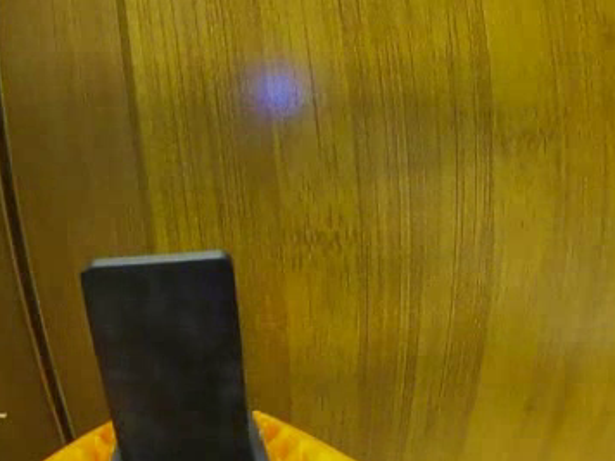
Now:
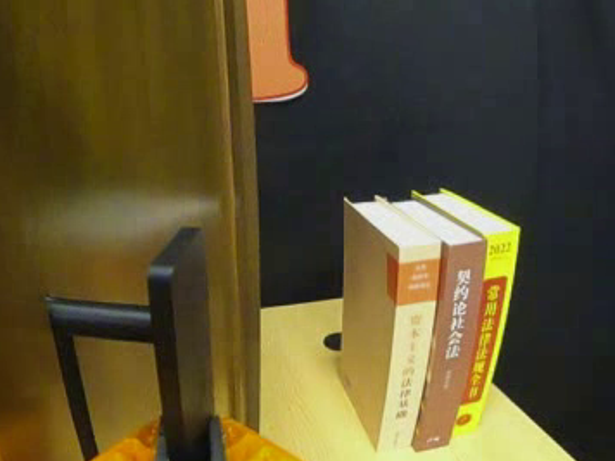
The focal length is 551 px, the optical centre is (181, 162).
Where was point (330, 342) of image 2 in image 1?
hidden
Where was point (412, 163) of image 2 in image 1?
out of view
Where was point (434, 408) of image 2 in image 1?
out of view
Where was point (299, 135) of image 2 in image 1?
hidden
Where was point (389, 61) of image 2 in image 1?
out of view
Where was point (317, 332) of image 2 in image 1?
hidden
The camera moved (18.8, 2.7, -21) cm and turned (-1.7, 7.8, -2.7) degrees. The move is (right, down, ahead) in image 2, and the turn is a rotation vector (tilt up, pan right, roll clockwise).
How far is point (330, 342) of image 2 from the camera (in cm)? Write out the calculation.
Same point in image 1: hidden, so can't triangulate
Estimated depth: about 76.0 cm
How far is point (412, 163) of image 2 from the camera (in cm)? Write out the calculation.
Same point in image 1: out of view, so can't triangulate
Estimated depth: about 93.8 cm
